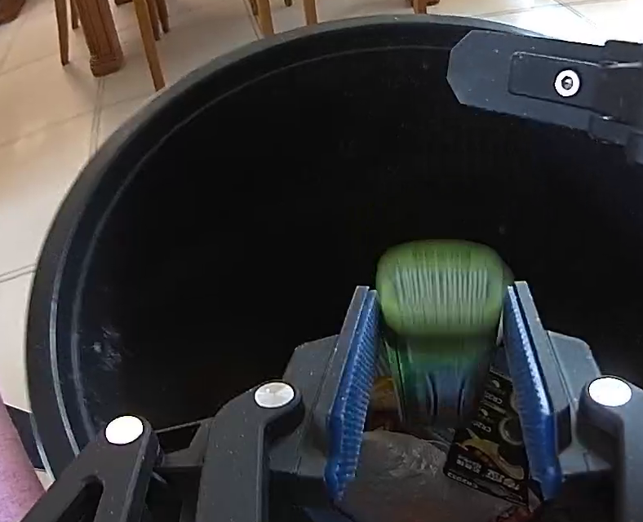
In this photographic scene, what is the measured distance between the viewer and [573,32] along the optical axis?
1.62 metres

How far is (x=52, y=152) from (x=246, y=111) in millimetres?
1490

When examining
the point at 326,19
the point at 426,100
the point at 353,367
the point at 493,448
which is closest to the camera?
the point at 353,367

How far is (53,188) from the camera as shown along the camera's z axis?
4.330 feet

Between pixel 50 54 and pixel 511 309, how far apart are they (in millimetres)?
2330

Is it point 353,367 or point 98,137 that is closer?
point 353,367

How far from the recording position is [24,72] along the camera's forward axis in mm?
1799

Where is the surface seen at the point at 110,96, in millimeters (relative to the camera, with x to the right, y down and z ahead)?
(-755, -521, 1574)

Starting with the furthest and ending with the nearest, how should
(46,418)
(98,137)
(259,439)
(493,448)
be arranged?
(98,137)
(493,448)
(46,418)
(259,439)

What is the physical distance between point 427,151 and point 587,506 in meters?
0.22

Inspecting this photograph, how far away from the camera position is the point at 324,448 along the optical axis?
0.258ft

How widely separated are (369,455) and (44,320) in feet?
0.79

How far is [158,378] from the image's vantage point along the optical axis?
197mm

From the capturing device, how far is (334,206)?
0.27 m

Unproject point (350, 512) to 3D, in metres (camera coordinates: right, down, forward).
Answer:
(0.011, 0.179, 0.327)

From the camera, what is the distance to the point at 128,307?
0.622 ft

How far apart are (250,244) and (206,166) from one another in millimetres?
48

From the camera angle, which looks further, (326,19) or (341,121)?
(326,19)

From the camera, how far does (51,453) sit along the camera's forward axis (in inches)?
4.65

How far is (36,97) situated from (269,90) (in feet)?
6.16

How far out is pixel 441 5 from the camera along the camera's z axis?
5.894 feet

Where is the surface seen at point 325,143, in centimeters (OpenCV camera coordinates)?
(0.2, -5.9, 24.9)
